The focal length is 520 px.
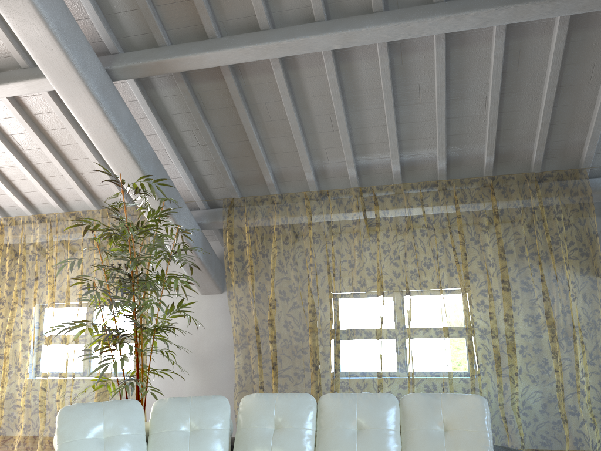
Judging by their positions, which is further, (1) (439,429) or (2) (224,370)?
(2) (224,370)

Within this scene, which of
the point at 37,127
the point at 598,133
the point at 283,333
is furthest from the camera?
the point at 283,333

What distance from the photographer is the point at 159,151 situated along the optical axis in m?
5.20

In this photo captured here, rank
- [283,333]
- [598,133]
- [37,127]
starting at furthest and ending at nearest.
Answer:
[283,333], [37,127], [598,133]

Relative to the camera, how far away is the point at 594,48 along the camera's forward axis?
392cm

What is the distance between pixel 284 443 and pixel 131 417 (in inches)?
35.6

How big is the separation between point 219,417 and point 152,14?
2.94m

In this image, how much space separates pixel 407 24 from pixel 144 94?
2345 mm

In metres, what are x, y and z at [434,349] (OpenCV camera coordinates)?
(2.61, 2.40, 10.12)

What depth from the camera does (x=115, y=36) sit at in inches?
165

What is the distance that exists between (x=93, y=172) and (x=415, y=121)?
11.1 ft

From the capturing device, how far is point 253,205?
12114 millimetres

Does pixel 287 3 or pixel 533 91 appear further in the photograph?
pixel 533 91

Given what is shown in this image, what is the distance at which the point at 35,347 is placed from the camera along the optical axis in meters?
13.6

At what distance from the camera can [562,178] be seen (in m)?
10.1

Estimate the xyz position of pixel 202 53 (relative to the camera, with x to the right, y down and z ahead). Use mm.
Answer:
(-742, -1308, 3953)

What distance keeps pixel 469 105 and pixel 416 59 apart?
2.20ft

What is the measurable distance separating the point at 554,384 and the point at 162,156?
26.3ft

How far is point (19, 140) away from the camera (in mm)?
5240

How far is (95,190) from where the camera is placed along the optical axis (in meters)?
5.77

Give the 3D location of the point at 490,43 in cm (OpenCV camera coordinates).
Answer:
(145, -139, 396)

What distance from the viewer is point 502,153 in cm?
483

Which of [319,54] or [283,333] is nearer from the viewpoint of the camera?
[319,54]
